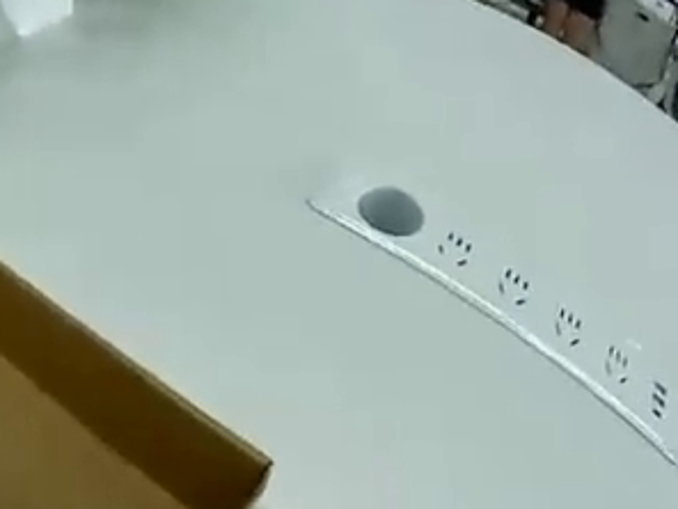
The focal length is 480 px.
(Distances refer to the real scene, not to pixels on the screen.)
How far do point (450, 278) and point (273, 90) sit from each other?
0.20 metres

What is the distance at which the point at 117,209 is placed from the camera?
25.7 centimetres

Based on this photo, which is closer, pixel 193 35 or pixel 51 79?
pixel 51 79

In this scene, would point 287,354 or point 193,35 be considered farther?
point 193,35

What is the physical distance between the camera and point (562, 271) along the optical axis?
11.78 inches

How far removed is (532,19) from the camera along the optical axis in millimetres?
2356

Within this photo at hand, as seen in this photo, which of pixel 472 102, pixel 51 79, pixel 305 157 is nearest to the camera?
pixel 305 157

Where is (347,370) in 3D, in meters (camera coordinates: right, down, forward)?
(0.005, 0.052, 0.219)

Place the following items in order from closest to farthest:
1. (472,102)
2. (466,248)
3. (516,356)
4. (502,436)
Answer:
(502,436) → (516,356) → (466,248) → (472,102)

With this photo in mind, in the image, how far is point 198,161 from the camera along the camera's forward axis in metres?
0.30

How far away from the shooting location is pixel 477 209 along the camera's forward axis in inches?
12.48

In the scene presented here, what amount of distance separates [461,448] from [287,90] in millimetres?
287

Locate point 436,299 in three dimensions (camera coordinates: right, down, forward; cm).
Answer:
(5.3, 2.2, 25.8)

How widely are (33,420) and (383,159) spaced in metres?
0.27

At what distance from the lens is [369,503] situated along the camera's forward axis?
18.1 centimetres

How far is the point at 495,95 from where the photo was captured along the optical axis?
44.7 cm

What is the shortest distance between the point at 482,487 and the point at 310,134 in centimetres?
24.6

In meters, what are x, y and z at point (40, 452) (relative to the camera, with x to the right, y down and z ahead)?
(-0.107, 0.072, 0.140)

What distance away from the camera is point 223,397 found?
19.7cm

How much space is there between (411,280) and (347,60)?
25.4 centimetres

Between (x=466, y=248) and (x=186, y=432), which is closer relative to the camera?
(x=186, y=432)

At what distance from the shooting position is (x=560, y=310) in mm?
276

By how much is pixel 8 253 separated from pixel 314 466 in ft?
0.66
